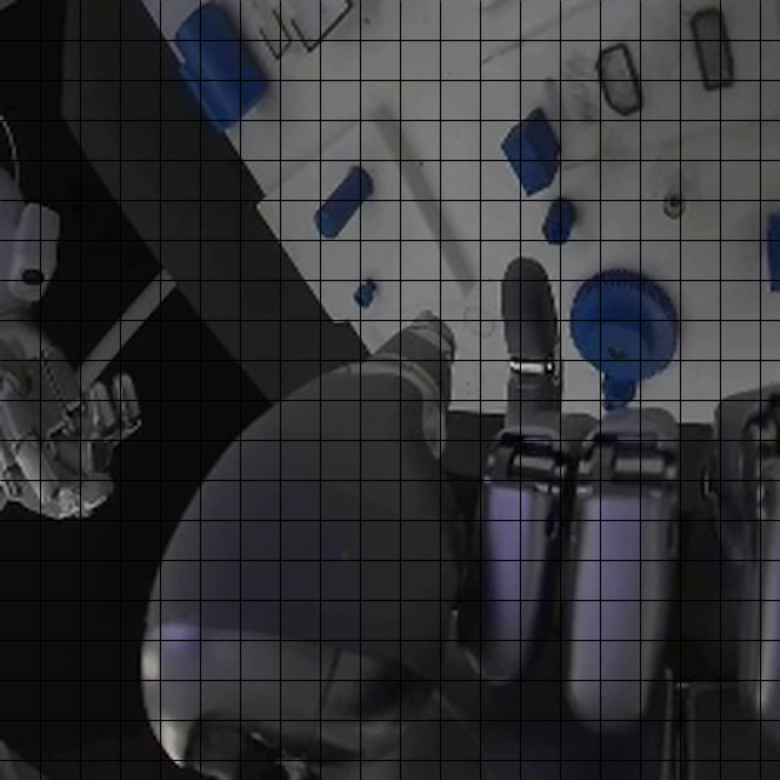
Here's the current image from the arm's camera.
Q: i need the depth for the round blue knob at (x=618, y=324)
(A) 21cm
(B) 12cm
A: (A) 21cm
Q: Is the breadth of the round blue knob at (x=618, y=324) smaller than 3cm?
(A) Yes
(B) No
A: (B) No
